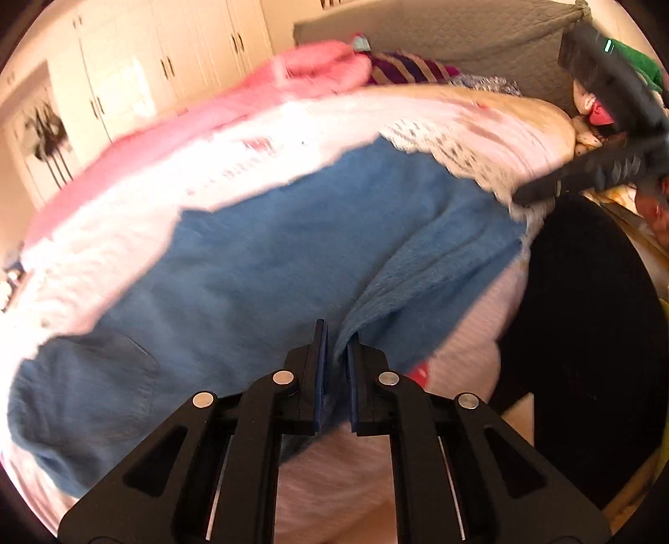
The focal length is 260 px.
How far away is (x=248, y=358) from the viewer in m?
0.122

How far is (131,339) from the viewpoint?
0.136 meters

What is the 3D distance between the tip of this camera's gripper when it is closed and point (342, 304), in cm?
1.7

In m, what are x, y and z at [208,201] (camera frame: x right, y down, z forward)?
(-0.165, -0.085, 0.302)

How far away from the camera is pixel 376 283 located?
141 mm

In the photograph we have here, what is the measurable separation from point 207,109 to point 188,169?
34.3 centimetres

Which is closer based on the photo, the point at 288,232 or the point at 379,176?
the point at 288,232

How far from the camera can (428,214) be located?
0.589 feet

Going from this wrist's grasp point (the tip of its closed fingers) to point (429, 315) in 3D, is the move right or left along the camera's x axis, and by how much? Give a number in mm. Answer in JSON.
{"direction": "right", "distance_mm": 55}

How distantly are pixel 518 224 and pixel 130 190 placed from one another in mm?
709

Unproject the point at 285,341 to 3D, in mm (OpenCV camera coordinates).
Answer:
(-25, 38, 127)

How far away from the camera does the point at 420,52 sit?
0.982 m

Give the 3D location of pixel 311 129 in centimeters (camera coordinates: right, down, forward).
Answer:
(-4.2, -25.8, 43.3)

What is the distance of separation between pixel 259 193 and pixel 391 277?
0.524 feet

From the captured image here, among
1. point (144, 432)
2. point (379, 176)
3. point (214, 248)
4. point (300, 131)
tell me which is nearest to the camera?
point (144, 432)

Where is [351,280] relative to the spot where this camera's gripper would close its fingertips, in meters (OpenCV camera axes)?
(0.010, -0.027, 0.020)

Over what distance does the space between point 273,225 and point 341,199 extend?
5.9cm

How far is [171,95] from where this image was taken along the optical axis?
1752 mm

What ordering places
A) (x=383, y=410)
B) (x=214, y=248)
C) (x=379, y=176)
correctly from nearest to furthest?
(x=383, y=410)
(x=214, y=248)
(x=379, y=176)

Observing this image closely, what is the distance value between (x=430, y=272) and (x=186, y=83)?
2.910 meters

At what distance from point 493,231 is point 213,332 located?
0.200 m

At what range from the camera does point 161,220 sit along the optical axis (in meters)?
0.298

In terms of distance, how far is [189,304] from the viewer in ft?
0.479

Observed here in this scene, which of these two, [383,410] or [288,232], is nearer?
[383,410]

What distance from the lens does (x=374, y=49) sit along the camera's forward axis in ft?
3.846

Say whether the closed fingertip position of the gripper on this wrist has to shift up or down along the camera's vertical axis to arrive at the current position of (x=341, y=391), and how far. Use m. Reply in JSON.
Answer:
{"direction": "down", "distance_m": 0.023}
